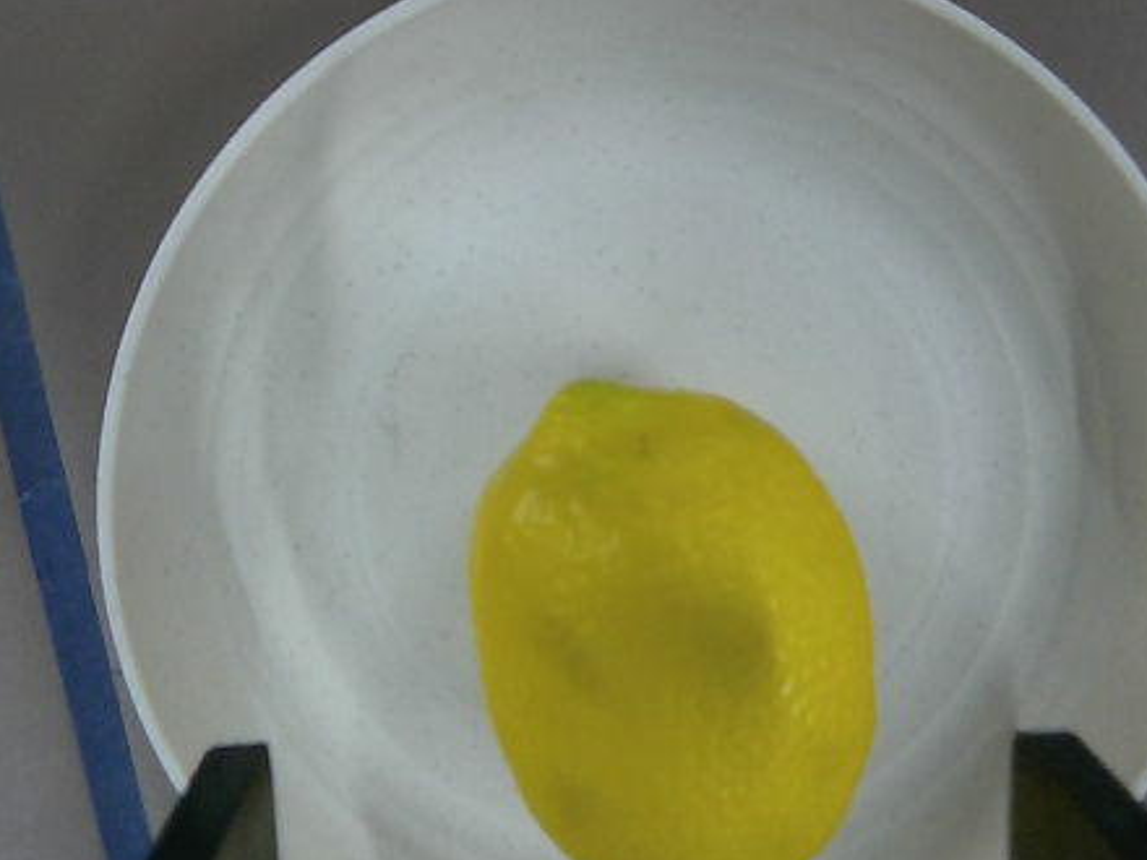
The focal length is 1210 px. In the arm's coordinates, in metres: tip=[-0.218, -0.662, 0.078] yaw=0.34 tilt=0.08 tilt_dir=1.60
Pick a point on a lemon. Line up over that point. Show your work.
Lemon: at (671, 600)
Going straight down, the gripper lands at: (627, 735)
Error right in the image ≈ 0.007 m
Error up in the image ≈ 0.019 m
Image right, in the arm's axes = (cos(yaw), sin(yaw)) = (cos(0.34), sin(0.34)) = (0.943, 0.333)
Image up, in the arm's axes = (-sin(yaw), cos(yaw)) = (-0.333, 0.943)
Move = error right * image right + error up * image up = 0.007 * (0.943, 0.333) + 0.019 * (-0.333, 0.943) = (0.000, 0.020) m
New position = tip + move = (-0.218, -0.662) + (0.000, 0.020) = (-0.218, -0.642) m
Length of the move = sqrt(0.000^2 + 0.020^2) = 0.02000 m
Lined up before moving (within 0.02 m)? 0.02000 >= 0.02, so no
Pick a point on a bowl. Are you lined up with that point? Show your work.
Bowl: at (739, 170)
Going straight down, the gripper lands at: (627, 735)
Error right in the image ≈ 0.027 m
Error up in the image ≈ 0.085 m
Image right, in the arm's axes = (cos(yaw), sin(yaw)) = (cos(0.34), sin(0.34)) = (0.943, 0.333)
Image up, in the arm's axes = (-sin(yaw), cos(yaw)) = (-0.333, 0.943)
Move = error right * image right + error up * image up = 0.027 * (0.943, 0.333) + 0.085 * (-0.333, 0.943) = (-0.003, 0.089) m
New position = tip + move = (-0.218, -0.662) + (-0.003, 0.089) = (-0.221, -0.573) m
Length of the move = sqrt((-0.003)^2 + 0.089^2) = 0.089 m
Lined up (within 0.02 m)? 0.089 >= 0.02, so no
